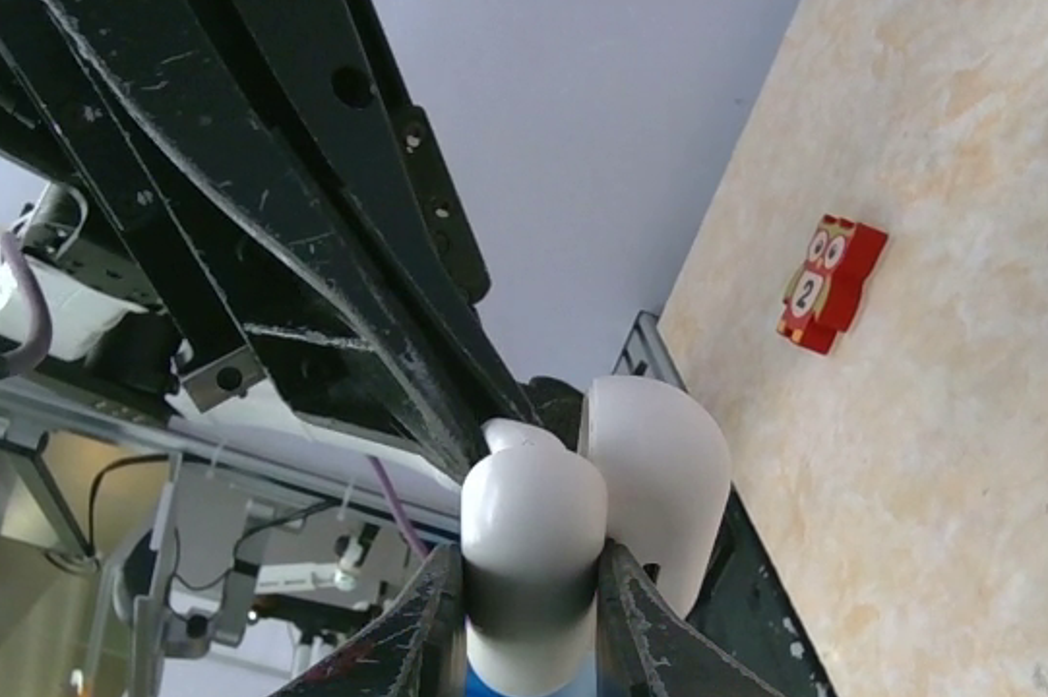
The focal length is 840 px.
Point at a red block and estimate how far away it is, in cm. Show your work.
Location: (847, 244)
Edge pixels: (802, 347), (853, 224)
Apparent size = √((853 − 802)² + (347 − 224)²) = 133 px
True size ≈ 6.8 cm
Depth = focal length × true size / apparent size = 840 × 6.8 / 133 = 42.9 cm
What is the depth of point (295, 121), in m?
0.157
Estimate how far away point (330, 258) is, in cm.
14.9
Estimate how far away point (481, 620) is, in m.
0.136
